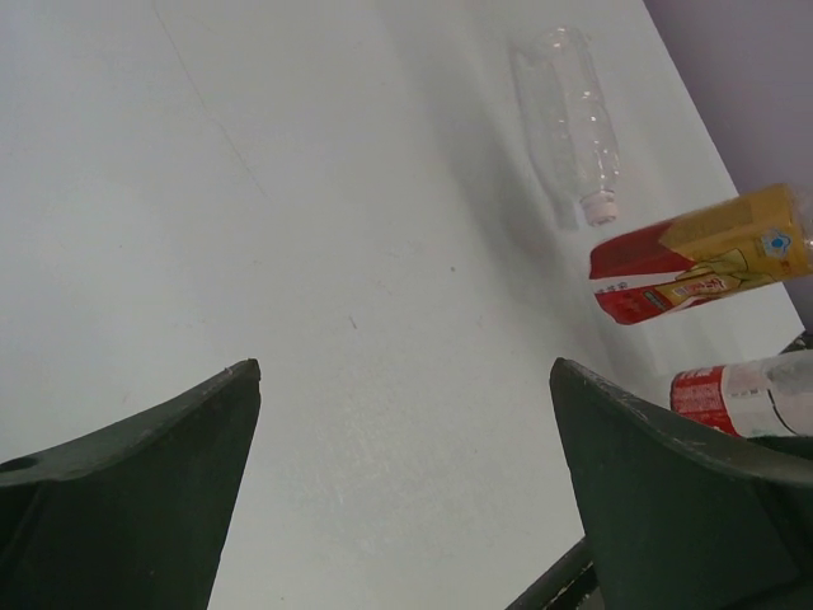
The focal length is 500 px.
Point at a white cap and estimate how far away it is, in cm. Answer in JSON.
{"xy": [600, 206], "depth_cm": 46.7}
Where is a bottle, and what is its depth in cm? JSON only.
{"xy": [746, 242], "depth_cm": 32.1}
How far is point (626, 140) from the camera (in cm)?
58.7
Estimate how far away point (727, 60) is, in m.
0.72
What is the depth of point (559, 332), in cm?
45.2
